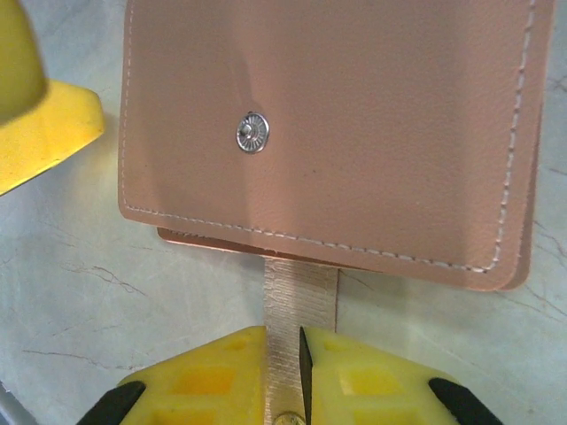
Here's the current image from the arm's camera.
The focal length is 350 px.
In this image, the depth of the snap strap at pixel (299,297) is roughly 96 millimetres.
Between the surface at (340,156) and the surface at (90,312), the object deeper in the scene is the surface at (90,312).
The surface at (15,294) is farther from the camera than the surface at (120,279) by 41 millimetres.
In this photo, of the surface at (415,201) and the surface at (55,143), the more distant one is the surface at (55,143).
The z-distance from the camera to the surface at (478,321) is 76 millimetres.
